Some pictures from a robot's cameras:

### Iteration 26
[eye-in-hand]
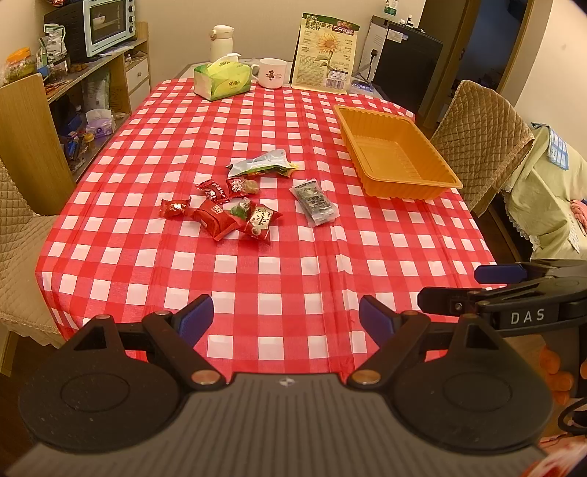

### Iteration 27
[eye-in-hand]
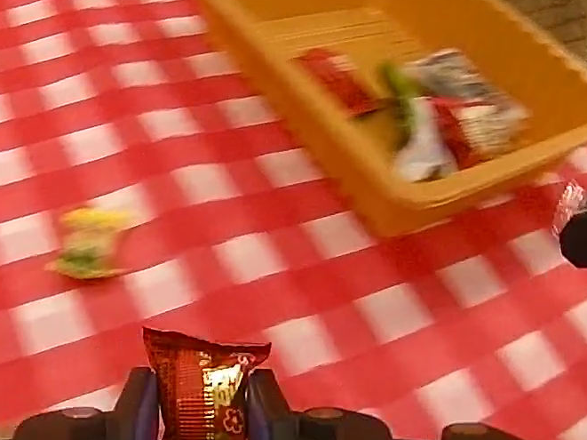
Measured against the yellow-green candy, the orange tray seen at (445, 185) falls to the right in the image.
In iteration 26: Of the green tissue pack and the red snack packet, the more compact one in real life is the red snack packet.
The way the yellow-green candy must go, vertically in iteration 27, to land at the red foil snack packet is down.
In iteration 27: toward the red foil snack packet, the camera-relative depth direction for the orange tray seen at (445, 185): closer
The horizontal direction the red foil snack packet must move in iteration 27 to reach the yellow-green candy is left.
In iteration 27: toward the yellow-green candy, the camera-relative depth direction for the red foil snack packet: farther
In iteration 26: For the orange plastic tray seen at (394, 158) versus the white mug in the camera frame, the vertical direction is down.
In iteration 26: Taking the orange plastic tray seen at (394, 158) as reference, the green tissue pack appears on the left side in the photo.
